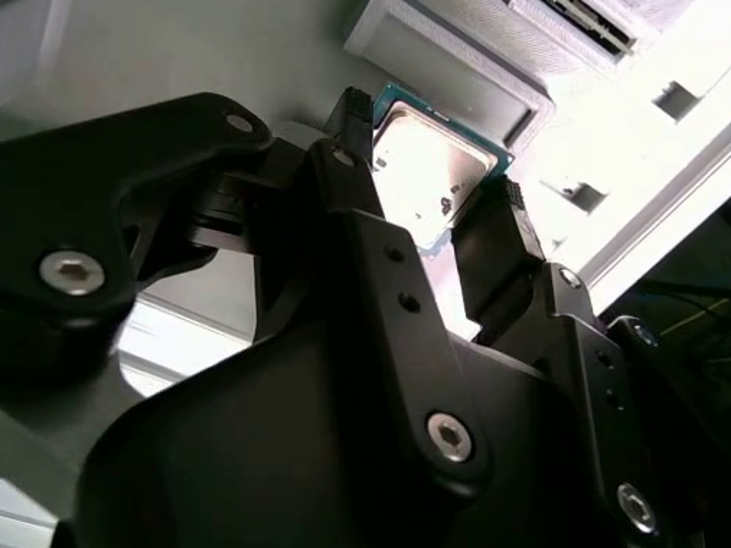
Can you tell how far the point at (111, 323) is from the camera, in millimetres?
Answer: I'd say 66 mm.
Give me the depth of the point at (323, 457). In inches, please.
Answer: The camera is 2.6 in from the point at (323, 457).
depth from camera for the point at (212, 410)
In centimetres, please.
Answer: I'd say 6.5 cm.
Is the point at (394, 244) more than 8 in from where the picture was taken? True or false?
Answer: false
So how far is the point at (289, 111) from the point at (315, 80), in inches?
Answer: The distance is about 0.5 in.
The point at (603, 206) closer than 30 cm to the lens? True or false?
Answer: true
